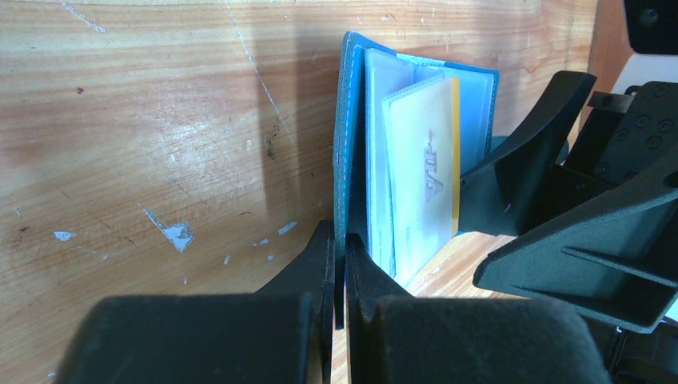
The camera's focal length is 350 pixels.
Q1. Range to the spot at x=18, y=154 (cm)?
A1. The camera is 8.1cm from the spot at x=18, y=154.

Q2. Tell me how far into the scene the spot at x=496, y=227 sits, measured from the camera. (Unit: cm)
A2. Depth: 20.0cm.

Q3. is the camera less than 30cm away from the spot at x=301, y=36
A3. yep

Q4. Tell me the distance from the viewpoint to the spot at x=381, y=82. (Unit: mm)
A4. Its depth is about 129mm.

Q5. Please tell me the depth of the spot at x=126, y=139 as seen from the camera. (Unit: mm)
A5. It's about 95mm away.

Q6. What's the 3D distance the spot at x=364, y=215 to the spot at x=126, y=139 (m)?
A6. I'd say 0.084m.

